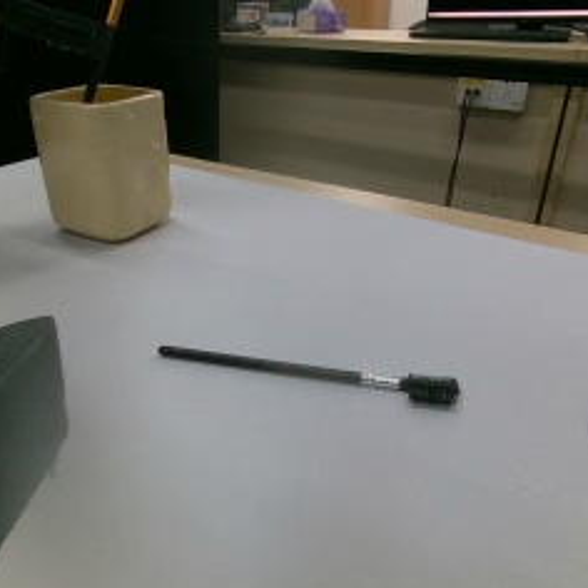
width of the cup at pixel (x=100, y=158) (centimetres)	9.8
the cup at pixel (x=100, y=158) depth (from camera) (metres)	0.402
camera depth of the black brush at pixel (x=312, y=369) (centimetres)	29.0
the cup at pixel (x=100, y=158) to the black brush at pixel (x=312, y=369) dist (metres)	0.236
